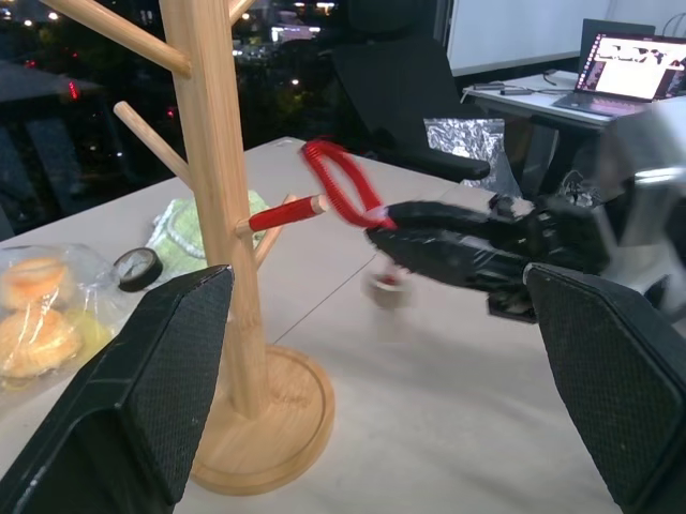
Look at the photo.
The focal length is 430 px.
**Would you say the small round black-rimmed dial at (x=136, y=268) is behind pixel (x=636, y=364), depth-wise, from the camera's view? Answer yes or no.**
yes

**In this picture, how far from the camera is pixel (x=606, y=270)? (Unit: cm) Use a full sentence.**
The picture puts pixel (x=606, y=270) at a depth of 19.7 centimetres.

**Is it more than 8.4 centimetres from the camera to pixel (x=625, y=271)? Answer yes or no.**
yes

**Of pixel (x=403, y=255) and pixel (x=515, y=438), which one is farther from the camera? Use a full sentence.**
Comparing how far pixel (x=515, y=438) and pixel (x=403, y=255) are from the camera, the farther is pixel (x=515, y=438).

